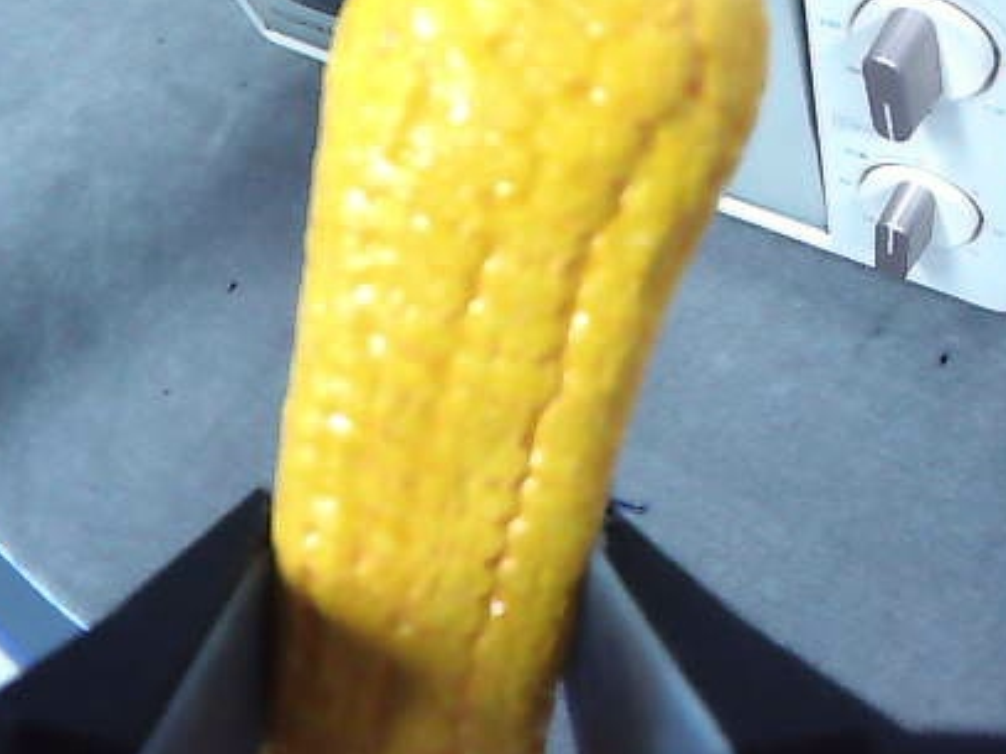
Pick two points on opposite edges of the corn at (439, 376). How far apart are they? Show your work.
Actual size ≈ 3.1 cm
Endpoints: (297, 337), (623, 427)
Apparent size = sqrt((623 - 297)^2 + (427 - 337)^2) = 338 px
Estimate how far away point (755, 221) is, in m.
0.419
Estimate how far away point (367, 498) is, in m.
0.100
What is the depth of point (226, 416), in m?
0.496
